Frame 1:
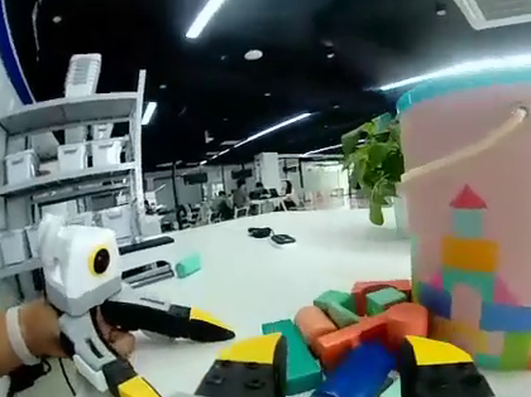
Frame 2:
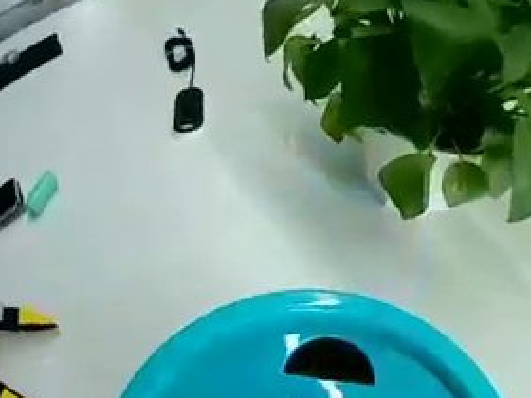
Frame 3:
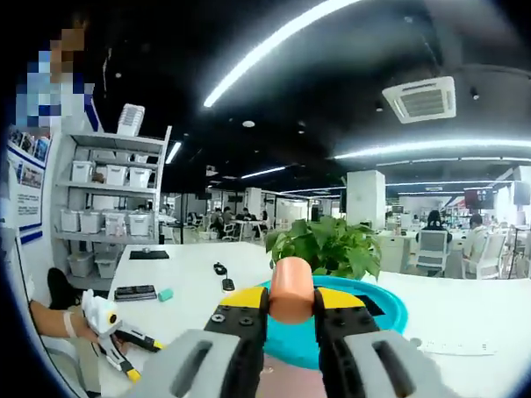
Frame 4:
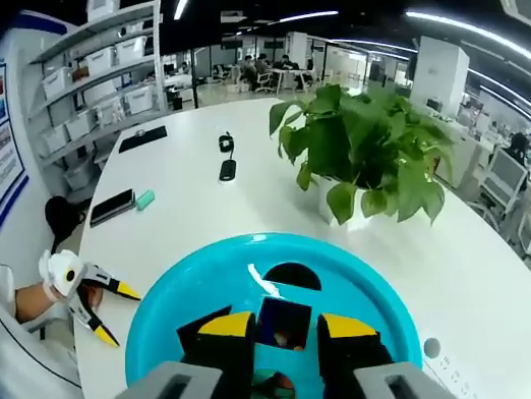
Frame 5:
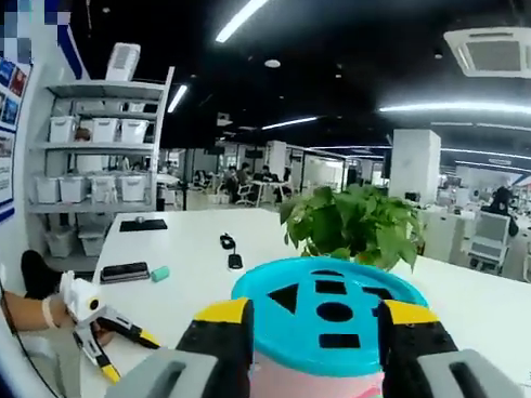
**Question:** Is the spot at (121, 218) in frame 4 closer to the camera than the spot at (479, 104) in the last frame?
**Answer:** yep

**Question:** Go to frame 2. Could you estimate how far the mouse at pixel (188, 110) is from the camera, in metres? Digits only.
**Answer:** 0.61

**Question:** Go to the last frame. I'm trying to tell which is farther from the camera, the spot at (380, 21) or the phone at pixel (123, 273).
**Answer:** spot at (380, 21)

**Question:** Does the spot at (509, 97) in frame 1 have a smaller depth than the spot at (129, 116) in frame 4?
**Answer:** yep

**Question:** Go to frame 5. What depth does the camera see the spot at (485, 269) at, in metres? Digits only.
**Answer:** 1.57

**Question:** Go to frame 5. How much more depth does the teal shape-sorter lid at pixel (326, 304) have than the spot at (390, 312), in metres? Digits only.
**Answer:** 0.12

